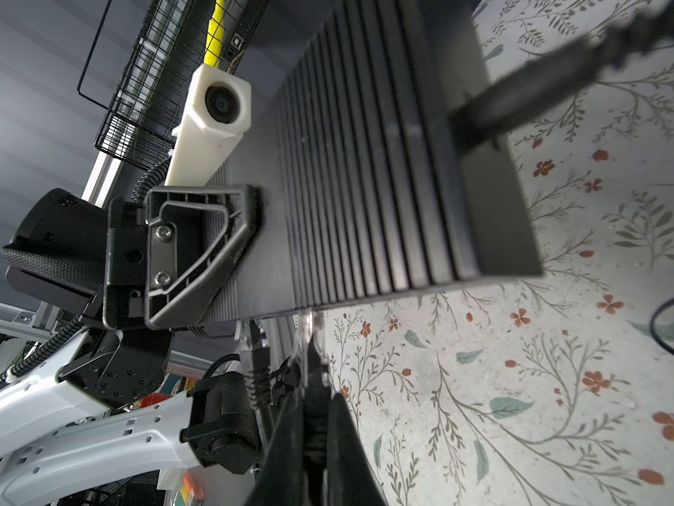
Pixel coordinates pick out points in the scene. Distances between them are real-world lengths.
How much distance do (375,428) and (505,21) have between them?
0.515m

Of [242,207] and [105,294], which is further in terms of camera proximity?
[105,294]

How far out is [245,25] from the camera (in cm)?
29.0

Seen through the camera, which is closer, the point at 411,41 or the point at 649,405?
the point at 411,41

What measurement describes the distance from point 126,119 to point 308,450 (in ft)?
1.597

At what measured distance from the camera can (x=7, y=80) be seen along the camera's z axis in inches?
13.85

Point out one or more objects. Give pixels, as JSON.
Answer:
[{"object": "clear plug", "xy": [308, 326]}]

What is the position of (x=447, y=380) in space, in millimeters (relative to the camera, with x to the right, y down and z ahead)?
(100, 110, 272)

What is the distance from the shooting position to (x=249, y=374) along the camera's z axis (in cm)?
12.0

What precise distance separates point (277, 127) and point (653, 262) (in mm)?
256

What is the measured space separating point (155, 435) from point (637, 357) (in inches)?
16.35

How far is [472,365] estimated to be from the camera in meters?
0.260

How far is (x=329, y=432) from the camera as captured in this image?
0.074 m

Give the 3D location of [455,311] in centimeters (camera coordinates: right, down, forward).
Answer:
(11.6, 5.4, 29.3)

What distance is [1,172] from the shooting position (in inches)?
15.53

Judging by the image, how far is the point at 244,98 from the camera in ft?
0.550

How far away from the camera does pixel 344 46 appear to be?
0.063m

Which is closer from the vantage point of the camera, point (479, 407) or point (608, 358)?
point (608, 358)
